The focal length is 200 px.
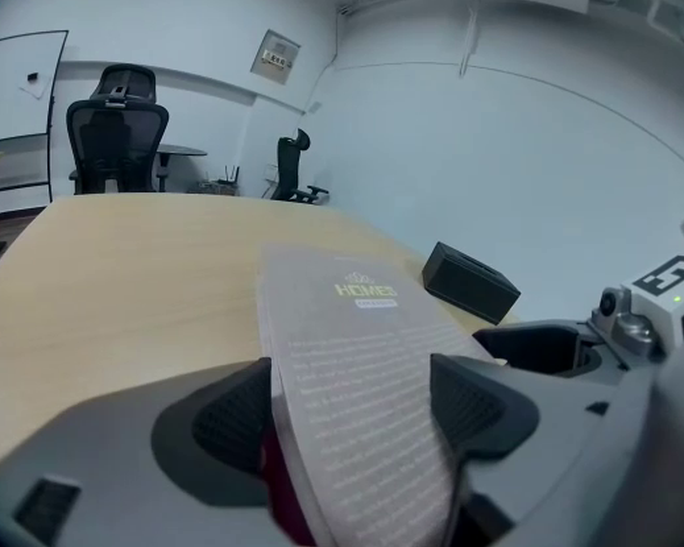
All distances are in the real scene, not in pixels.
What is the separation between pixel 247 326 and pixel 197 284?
0.090 meters

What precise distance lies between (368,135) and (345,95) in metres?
0.662

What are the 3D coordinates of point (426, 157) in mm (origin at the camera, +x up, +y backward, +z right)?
(889, -1302, 642)

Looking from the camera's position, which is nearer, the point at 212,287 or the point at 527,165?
the point at 212,287

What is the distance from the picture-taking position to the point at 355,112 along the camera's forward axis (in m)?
1.655

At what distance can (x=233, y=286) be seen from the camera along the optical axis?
0.774ft

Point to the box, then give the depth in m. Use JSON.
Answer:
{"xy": [471, 282], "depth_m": 0.370}

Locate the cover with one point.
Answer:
(289, 502)

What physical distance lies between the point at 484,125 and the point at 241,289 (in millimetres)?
1667

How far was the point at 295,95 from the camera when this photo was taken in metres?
1.836

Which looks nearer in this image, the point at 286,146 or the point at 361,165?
the point at 286,146

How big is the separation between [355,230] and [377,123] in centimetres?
154.1

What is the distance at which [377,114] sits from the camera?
58.94 inches

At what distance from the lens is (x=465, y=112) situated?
101.8cm

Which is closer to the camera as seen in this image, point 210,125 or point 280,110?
point 210,125

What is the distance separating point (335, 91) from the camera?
176.5 centimetres

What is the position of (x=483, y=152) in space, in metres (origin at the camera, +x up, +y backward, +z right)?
(0.814, -1.020, 0.948)

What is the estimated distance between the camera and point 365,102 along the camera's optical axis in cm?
155.2

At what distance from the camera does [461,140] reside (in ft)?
3.592
